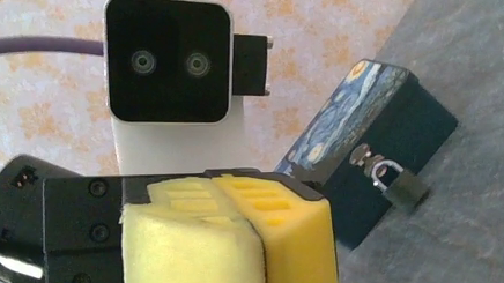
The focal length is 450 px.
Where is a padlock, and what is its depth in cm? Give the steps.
Location: (408, 191)
Opposite edges: (375, 164), (420, 203)
Size in the image = sqrt((420 - 375)**2 + (203 - 164)**2) = 60 px
Physical size ~ 5.4 cm
Depth = focal length * physical size / size in the image = 450 * 5.4 / 60 = 40.5 cm
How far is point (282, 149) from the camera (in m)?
0.754
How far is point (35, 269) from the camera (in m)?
0.212
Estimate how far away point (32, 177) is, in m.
0.211
